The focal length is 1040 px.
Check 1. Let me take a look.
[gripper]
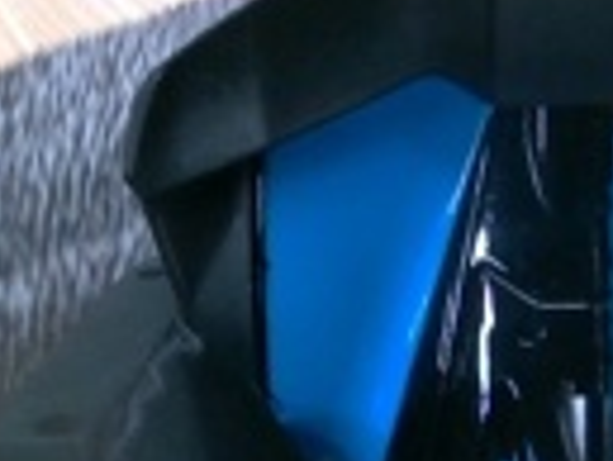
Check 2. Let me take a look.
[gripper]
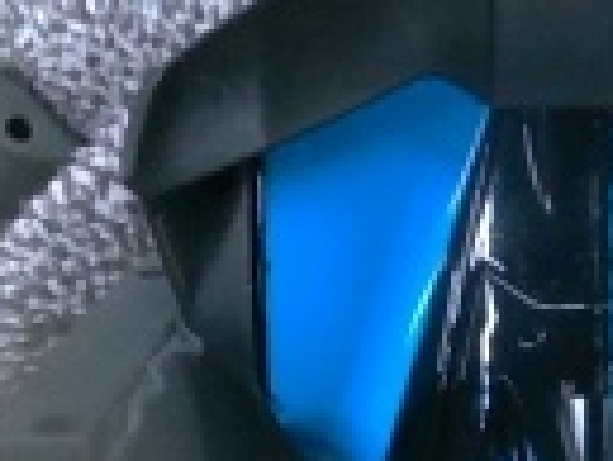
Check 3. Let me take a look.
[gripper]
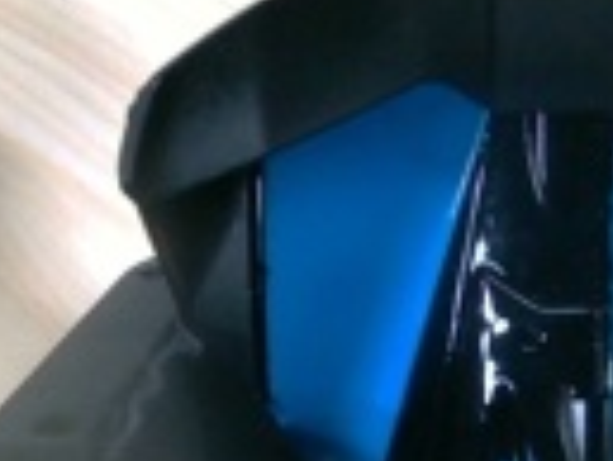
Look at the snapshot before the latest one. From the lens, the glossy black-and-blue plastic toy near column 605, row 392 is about 0.073 m away.
